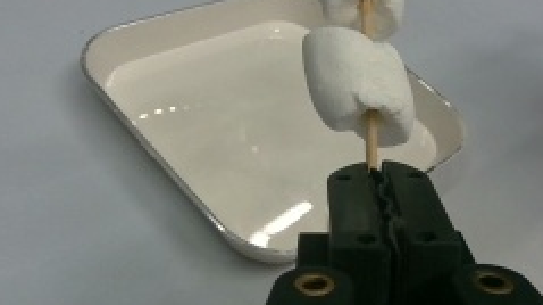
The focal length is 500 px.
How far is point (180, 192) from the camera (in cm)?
21.2
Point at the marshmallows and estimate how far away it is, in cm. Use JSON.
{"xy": [357, 80], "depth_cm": 8.7}
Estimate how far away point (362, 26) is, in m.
0.10
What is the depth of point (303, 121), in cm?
25.7
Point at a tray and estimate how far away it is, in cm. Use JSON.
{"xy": [187, 110], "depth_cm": 24.1}
